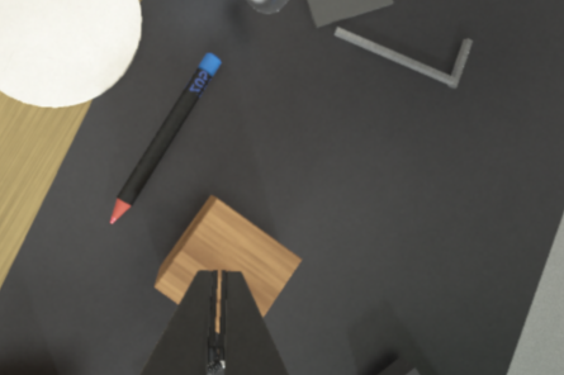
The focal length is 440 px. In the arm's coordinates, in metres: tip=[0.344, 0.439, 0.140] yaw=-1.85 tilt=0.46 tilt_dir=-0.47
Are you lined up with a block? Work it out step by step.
Block: at (230, 252)
Spot straight below the gripper: (207, 240)
Gap right in the picture ≈ 0.011 m
Gap up in the picture ≈ -0.005 m
Picture right, in the arm's axes = (cos(yaw), sin(yaw)) = (cos(-1.85), sin(-1.85)) = (-0.276, -0.961)
Picture up, in the arm's axes = (-sin(yaw), cos(yaw)) = (0.961, -0.276)
Move = gap right * picture right + gap up * picture up = 0.011 * (-0.276, -0.961) + (-0.005) * (0.961, -0.276) = (-0.008, -0.009) m
Goal = tip + move = (0.344, 0.439) + (-0.008, -0.009) = (0.336, 0.430) m
Length of the move = sqrt((-0.008)^2 + (-0.009)^2) = 0.012 m
Lined up (within 0.02 m)? 0.012 < 0.02, so yes
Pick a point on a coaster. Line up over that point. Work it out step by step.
Coaster: at (51, 20)
Spot straight below the gripper: (207, 240)
Gap right in the picture ≈ -0.091 m
Gap up in the picture ≈ 0.117 m
Picture right, in the arm's axes = (cos(yaw), sin(yaw)) = (cos(-1.85), sin(-1.85)) = (-0.276, -0.961)
Picture up, in the arm's axes = (-sin(yaw), cos(yaw)) = (0.961, -0.276)
Move = gap right * picture right + gap up * picture up = -0.091 * (-0.276, -0.961) + 0.117 * (0.961, -0.276) = (0.138, 0.055) m
Goal = tip + move = (0.344, 0.439) + (0.138, 0.055) = (0.482, 0.494) m
Length of the move = sqrt(0.138^2 + 0.055^2) = 0.149 m
Lined up already (within 0.02 m)? 0.149 >= 0.02, so no
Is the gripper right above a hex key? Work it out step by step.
Hex key: at (408, 61)
Spot straight below the gripper: (207, 240)
Gap right in the picture ≈ 0.121 m
Gap up in the picture ≈ 0.103 m
Picture right, in the arm's axes = (cos(yaw), sin(yaw)) = (cos(-1.85), sin(-1.85)) = (-0.276, -0.961)
Picture up, in the arm's axes = (-sin(yaw), cos(yaw)) = (0.961, -0.276)
Move = gap right * picture right + gap up * picture up = 0.121 * (-0.276, -0.961) + 0.103 * (0.961, -0.276) = (0.066, -0.145) m
Goal = tip + move = (0.344, 0.439) + (0.066, -0.145) = (0.410, 0.294) m
Length of the move = sqrt(0.066^2 + (-0.145)^2) = 0.159 m
Lined up (within 0.02 m)? 0.159 >= 0.02, so no
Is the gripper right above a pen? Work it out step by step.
Pen: at (165, 134)
Spot straight below the gripper: (207, 240)
Gap right in the picture ≈ -0.023 m
Gap up in the picture ≈ 0.053 m
Picture right, in the arm's axes = (cos(yaw), sin(yaw)) = (cos(-1.85), sin(-1.85)) = (-0.276, -0.961)
Picture up, in the arm's axes = (-sin(yaw), cos(yaw)) = (0.961, -0.276)
Move = gap right * picture right + gap up * picture up = -0.023 * (-0.276, -0.961) + 0.053 * (0.961, -0.276) = (0.057, 0.007) m
Goal = tip + move = (0.344, 0.439) + (0.057, 0.007) = (0.401, 0.446) m
Length of the move = sqrt(0.057^2 + 0.007^2) = 0.057 m
Lined up (within 0.02 m)? 0.057 >= 0.02, so no
